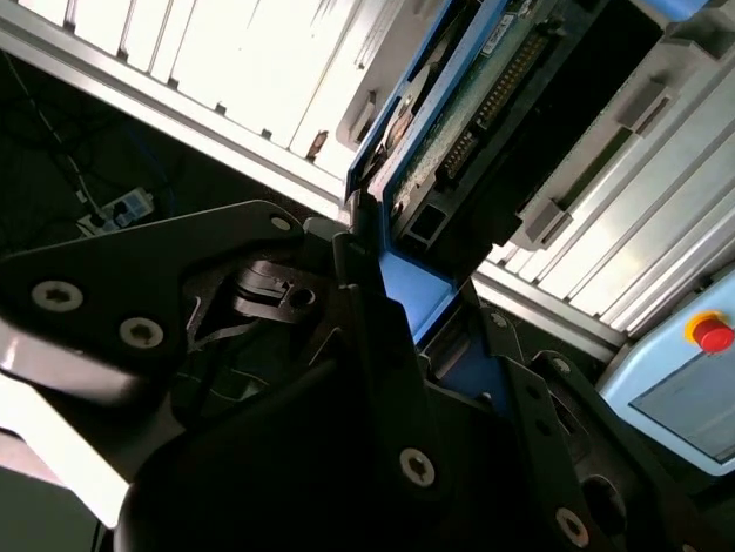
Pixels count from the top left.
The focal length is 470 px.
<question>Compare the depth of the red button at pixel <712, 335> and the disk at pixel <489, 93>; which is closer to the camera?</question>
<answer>It's the disk.</answer>
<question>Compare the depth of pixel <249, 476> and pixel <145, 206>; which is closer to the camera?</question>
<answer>It's pixel <249, 476>.</answer>
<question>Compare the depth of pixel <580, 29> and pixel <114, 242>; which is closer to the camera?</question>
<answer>It's pixel <114, 242>.</answer>
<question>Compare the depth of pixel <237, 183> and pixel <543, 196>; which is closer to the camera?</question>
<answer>It's pixel <543, 196>.</answer>
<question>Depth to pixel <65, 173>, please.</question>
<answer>The camera is 125.7 cm from pixel <65, 173>.</answer>
